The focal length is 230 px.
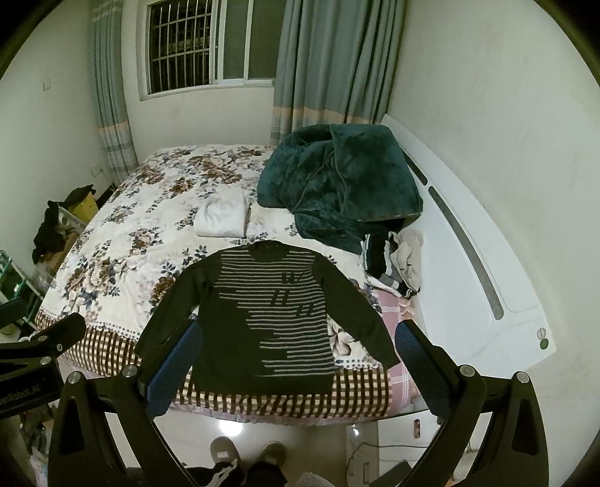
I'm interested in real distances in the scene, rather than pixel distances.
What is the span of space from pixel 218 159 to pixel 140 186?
1.849 feet

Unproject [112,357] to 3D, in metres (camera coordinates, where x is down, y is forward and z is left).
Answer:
(0.354, 0.537, 0.638)

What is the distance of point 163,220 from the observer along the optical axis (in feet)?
3.18

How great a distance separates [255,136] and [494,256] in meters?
1.97

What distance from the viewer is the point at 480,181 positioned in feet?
2.83

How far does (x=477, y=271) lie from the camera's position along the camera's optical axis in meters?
0.83

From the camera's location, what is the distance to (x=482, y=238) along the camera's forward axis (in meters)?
0.83

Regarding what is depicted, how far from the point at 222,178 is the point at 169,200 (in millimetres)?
341

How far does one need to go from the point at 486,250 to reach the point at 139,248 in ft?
5.10

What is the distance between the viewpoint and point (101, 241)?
83.7cm

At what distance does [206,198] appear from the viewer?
1106 mm

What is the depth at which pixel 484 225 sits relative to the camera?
32.37 inches

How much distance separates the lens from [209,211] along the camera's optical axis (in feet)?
3.37

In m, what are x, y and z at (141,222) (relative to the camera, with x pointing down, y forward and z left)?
(-0.159, 0.949, 0.783)

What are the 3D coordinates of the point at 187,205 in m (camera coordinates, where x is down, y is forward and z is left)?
(-0.244, 1.053, 0.562)

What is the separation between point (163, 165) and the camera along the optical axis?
52.76 inches
